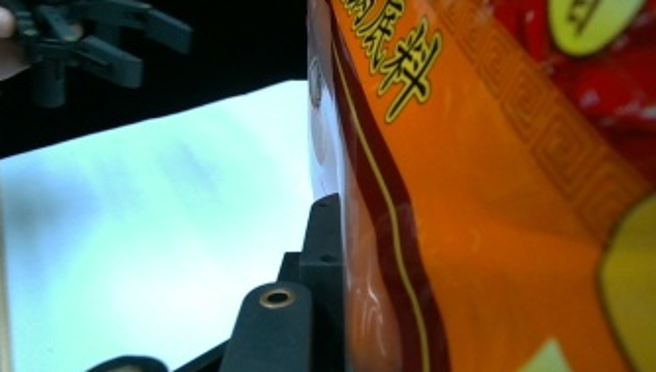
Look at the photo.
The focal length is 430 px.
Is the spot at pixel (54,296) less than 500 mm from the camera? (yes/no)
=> yes
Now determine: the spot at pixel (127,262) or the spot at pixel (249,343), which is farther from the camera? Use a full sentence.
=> Between the spot at pixel (127,262) and the spot at pixel (249,343), the object deeper in the scene is the spot at pixel (127,262).
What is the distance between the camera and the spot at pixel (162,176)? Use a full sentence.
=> The distance from the camera to the spot at pixel (162,176) comes out to 512 mm.
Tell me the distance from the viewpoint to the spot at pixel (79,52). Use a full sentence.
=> The spot at pixel (79,52) is at a depth of 323 mm.
